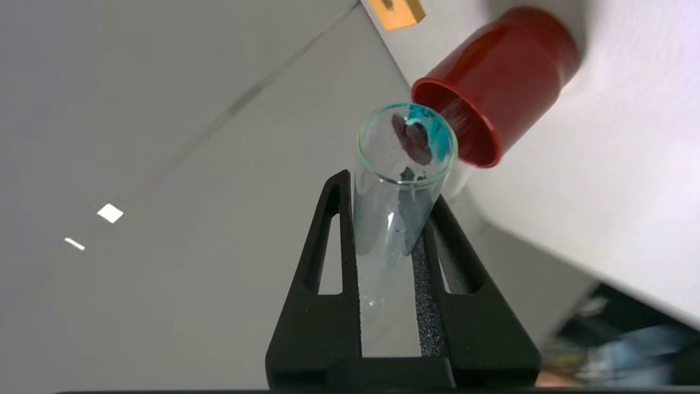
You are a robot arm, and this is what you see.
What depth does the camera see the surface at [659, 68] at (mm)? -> 212 mm
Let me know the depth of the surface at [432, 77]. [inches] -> 9.4 in
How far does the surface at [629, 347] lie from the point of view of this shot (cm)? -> 93.5 cm
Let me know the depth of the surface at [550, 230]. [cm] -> 46.3 cm
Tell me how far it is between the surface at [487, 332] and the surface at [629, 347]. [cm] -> 117.0 cm
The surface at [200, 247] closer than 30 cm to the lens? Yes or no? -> No
